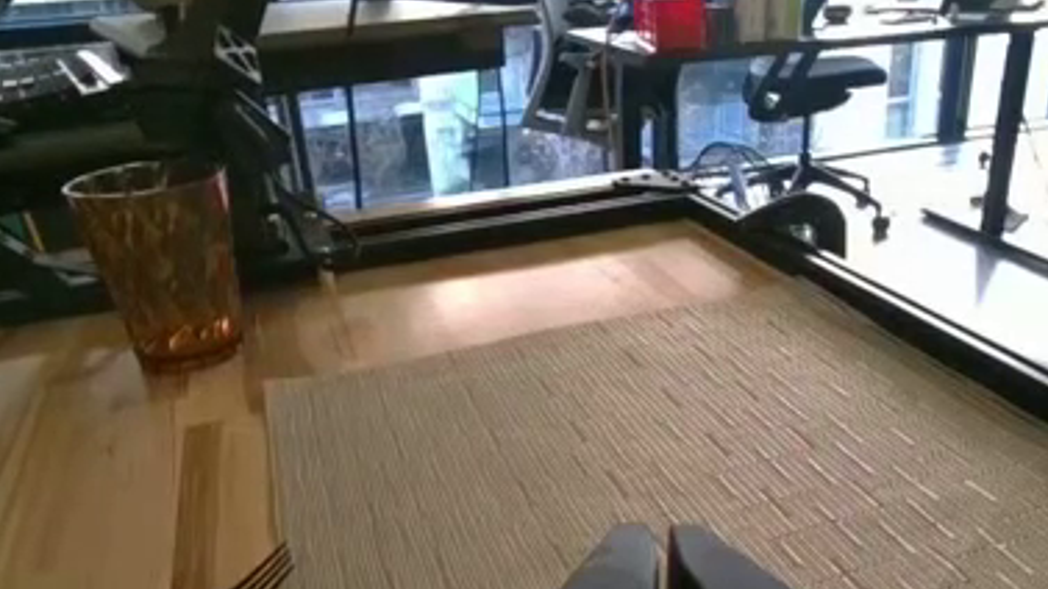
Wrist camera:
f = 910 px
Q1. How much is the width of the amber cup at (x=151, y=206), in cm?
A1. 7.4 cm.

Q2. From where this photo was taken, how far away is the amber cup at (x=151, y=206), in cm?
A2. 50.5 cm.

